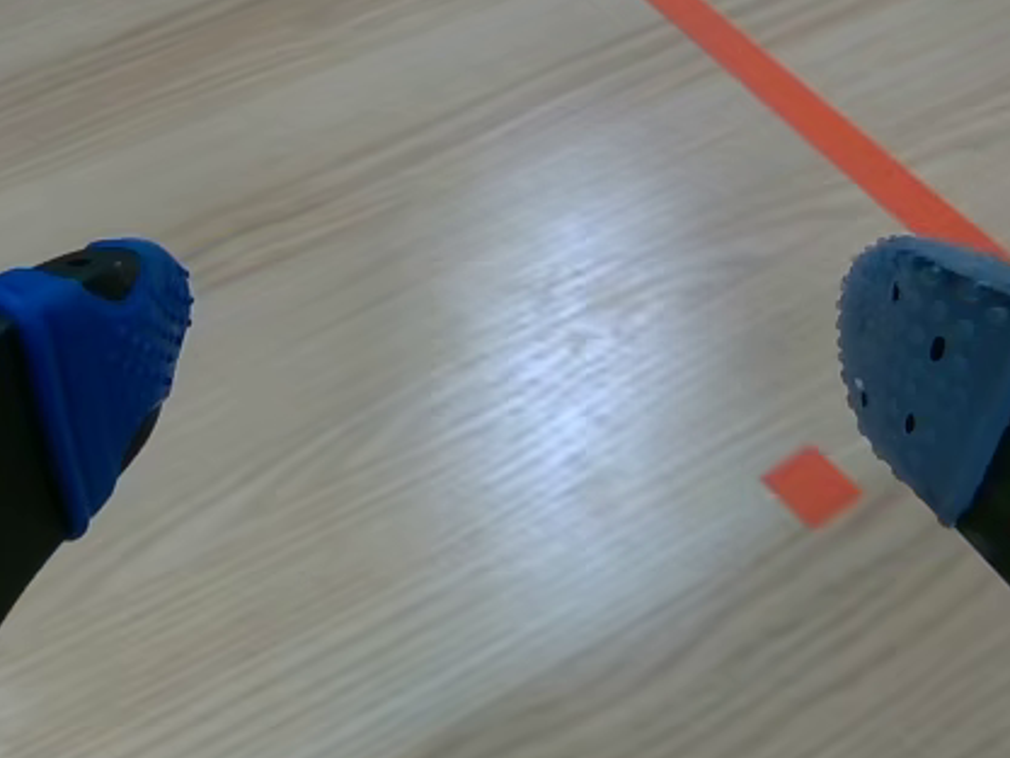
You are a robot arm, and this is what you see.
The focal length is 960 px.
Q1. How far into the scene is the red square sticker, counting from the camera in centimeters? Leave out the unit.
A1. 25.7

